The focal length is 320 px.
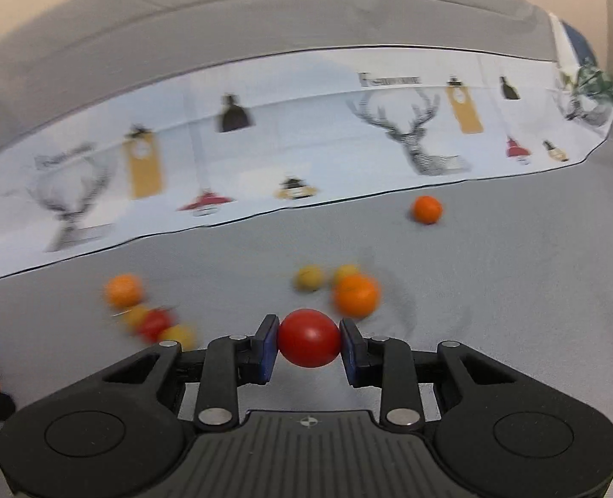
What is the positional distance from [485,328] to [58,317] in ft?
1.43

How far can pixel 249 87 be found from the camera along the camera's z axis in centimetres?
47.5

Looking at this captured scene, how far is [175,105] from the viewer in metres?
0.46

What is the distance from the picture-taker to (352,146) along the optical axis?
0.52 metres

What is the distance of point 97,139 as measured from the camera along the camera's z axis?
44.1 centimetres

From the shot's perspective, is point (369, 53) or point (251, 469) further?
point (369, 53)

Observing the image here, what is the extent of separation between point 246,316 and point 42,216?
1.599 ft

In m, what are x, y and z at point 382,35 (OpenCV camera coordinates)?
(0.141, -0.402, 0.493)

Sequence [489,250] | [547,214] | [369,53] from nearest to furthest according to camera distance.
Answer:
[489,250] < [547,214] < [369,53]

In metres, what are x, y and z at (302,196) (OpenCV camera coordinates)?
(-0.006, -0.075, 0.449)

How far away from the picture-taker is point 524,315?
0.799ft

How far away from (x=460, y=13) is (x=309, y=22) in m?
0.36

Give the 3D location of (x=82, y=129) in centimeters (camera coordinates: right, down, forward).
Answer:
(-39.0, -20.8, 42.7)

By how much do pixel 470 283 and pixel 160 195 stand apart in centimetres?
45.7

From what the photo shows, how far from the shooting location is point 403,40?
0.50 meters

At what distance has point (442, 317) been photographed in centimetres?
25.7

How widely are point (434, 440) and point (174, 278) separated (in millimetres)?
320

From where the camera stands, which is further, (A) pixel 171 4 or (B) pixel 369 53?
(B) pixel 369 53

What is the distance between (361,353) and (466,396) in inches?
1.71

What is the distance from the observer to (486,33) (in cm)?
52.7

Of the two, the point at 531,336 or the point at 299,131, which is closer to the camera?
the point at 531,336

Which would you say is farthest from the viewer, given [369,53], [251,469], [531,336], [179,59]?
[369,53]

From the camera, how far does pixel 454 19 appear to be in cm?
50.6
